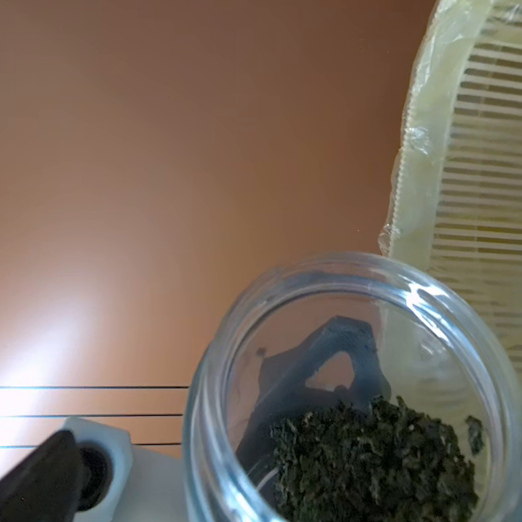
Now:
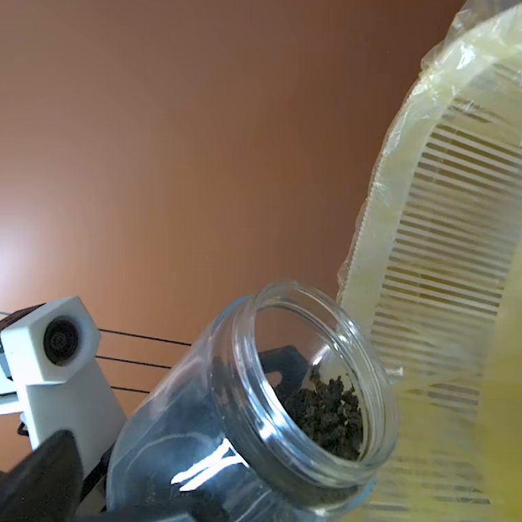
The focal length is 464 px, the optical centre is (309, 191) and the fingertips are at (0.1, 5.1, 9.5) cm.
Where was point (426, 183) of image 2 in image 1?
[470, 118]
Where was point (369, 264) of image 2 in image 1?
[414, 224]
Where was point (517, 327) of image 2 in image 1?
out of view
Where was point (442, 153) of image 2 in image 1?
[486, 78]
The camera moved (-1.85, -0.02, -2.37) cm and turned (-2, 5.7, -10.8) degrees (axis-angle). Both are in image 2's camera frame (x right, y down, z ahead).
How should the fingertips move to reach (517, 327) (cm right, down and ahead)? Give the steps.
Match in image 1: out of view, so can't triangulate
Depth by eye ≈ 29.1 cm
Right of the camera ≈ 13.0 cm
Down from the camera ≈ 8.0 cm
From the fingertips = (right, down, depth) - fingertips = (13.0, 8.0, 29.1) - (0.1, 5.1, 9.5) = (12.9, 2.9, 19.6) cm
Between the fingers? no
